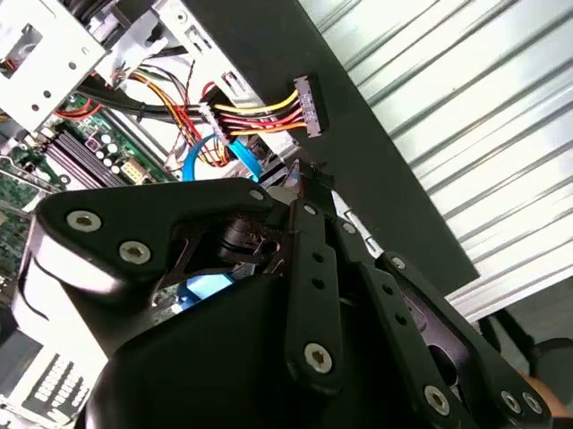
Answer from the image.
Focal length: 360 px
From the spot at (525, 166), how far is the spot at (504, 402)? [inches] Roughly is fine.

14

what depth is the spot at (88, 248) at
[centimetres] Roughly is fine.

7

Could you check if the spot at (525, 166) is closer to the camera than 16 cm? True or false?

false

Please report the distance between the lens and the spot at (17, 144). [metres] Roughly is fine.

0.33

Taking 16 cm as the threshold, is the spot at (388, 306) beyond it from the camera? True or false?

false

